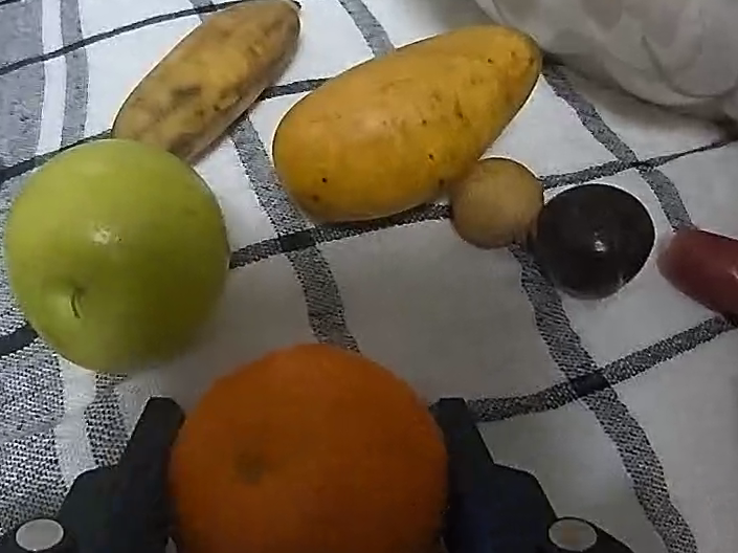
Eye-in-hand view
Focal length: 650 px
Input: Suppose the robot picks up the small tan fruit @ (496, 200), then the green apple. Which way does its hand move between the picks, right or left?
A. right
B. left
Output: B
Input: Looking from the camera, where would a wedge on the small tan fruit @ (496, 200) stop it from drifting sideways into the red fruit @ (721, 272), left or right?
A. left
B. right
Output: B
Input: Viewing this photo on a small screen that starts at the top and scrolls down, which of the mango or the red fruit @ (721, 272) comes into view first?
A. the mango
B. the red fruit
Output: A
Input: Which sideways nudge to the green apple is the risky one with the dark plum nearby, left or right from the camera's view?
A. left
B. right
Output: B
Input: In the horizontal range covered by the dark plum and the red fruit @ (721, 272), is the red fruit @ (721, 272) at the right or left end?
A. right
B. left
Output: A
Input: To pass between the mango and the banana without going around either, which side of the banana should the fingers skim past, left or right?
A. right
B. left
Output: A
